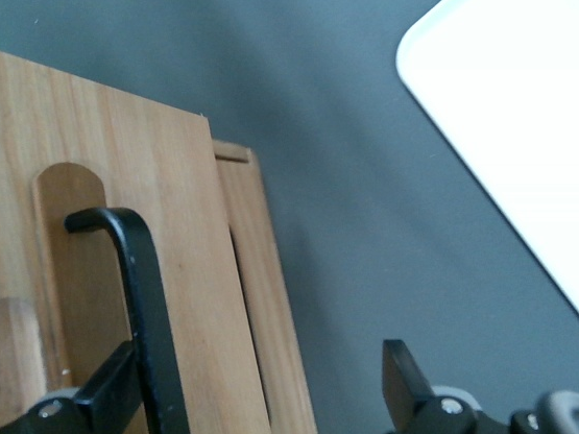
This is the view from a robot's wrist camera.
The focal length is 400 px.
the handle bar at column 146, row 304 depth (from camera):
13.2 centimeters
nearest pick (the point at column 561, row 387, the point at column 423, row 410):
the point at column 423, row 410
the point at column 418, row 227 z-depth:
36.2 centimeters
